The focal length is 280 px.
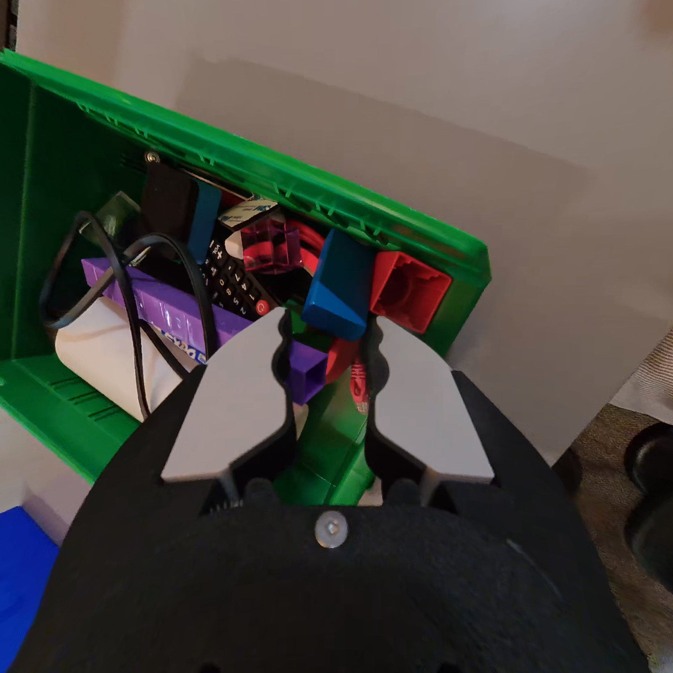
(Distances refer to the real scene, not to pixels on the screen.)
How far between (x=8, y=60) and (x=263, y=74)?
136 millimetres

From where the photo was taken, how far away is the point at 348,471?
0.577 feet

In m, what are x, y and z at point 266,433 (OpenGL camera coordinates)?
(-0.018, -0.025, -0.071)

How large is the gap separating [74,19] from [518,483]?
44.9 cm

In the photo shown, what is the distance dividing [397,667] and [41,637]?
0.170 ft

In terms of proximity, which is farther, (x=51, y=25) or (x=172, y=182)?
(x=51, y=25)

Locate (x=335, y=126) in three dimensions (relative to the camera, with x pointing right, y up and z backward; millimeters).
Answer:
(-1, 143, -192)

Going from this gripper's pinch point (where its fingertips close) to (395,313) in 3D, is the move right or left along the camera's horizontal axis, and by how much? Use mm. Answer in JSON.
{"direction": "right", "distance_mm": 36}

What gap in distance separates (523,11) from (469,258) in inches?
6.55

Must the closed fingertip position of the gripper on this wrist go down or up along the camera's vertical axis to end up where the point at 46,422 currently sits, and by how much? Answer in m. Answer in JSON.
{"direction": "down", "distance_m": 0.069}

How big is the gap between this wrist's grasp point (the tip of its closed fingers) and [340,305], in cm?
1.5

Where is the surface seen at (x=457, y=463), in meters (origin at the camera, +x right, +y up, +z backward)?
(0.028, -0.029, -0.064)

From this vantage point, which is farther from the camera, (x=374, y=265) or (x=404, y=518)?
(x=374, y=265)

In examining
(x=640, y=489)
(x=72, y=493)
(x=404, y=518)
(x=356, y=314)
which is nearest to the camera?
(x=404, y=518)

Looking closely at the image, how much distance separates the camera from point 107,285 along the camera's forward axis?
6.98 inches

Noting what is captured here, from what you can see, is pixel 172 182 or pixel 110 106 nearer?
pixel 110 106

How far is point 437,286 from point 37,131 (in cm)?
26.7

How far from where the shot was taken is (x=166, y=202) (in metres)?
0.172

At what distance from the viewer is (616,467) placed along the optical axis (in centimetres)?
77.3

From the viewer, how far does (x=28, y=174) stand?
186mm

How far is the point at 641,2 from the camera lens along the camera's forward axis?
0.448ft

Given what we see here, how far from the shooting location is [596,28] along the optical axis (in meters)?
0.143

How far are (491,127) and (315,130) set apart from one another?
11.2 cm

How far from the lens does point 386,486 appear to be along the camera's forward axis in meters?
0.202

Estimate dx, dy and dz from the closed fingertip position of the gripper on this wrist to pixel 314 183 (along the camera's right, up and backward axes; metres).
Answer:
(-0.007, 0.046, 0.042)

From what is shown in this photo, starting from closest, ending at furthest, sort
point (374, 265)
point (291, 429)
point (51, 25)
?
point (291, 429) → point (374, 265) → point (51, 25)

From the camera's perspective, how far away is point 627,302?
0.157m
